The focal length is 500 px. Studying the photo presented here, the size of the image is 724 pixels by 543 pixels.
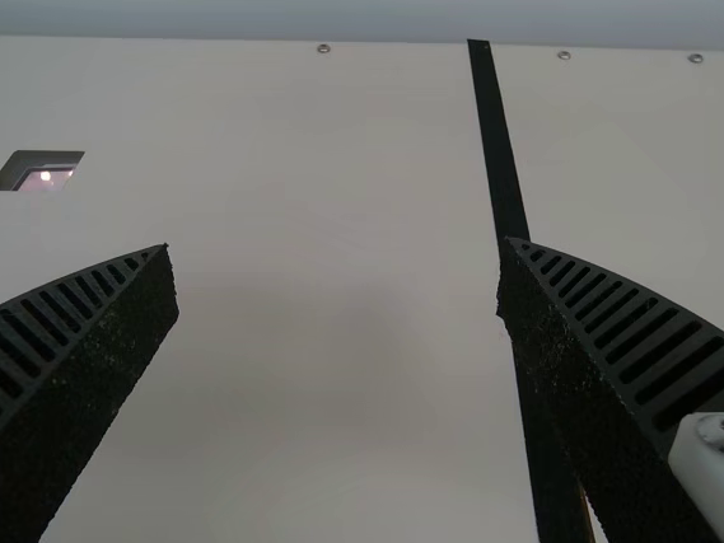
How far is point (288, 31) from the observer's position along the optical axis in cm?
57.8

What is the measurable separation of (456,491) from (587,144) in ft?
1.067

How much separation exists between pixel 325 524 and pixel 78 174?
0.342m

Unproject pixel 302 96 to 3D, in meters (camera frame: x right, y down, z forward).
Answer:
(-0.058, -0.171, 0.483)

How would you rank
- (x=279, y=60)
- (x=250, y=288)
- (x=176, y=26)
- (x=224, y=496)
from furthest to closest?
(x=176, y=26) > (x=279, y=60) > (x=250, y=288) > (x=224, y=496)

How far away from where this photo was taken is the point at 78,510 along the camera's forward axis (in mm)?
260

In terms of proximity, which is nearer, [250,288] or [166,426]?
[166,426]

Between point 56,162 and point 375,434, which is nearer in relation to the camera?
point 375,434

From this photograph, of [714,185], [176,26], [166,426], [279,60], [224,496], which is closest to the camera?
[224,496]

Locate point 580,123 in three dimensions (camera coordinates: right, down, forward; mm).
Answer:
(203, -137, 456)

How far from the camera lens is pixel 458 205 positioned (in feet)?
1.289

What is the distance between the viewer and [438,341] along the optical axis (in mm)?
320

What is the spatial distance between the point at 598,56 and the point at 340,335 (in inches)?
17.05

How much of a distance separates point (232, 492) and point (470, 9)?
0.539m

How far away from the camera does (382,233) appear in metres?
0.375

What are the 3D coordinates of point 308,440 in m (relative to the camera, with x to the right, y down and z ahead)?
(-0.030, 0.095, 0.282)

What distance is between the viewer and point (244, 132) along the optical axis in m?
0.448

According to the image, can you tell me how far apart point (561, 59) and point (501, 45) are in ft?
0.215

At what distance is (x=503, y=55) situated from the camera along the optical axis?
1.729 feet

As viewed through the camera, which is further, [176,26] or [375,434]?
[176,26]

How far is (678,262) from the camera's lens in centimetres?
36.0

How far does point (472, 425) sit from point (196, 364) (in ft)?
0.558

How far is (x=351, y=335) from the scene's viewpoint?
323 millimetres
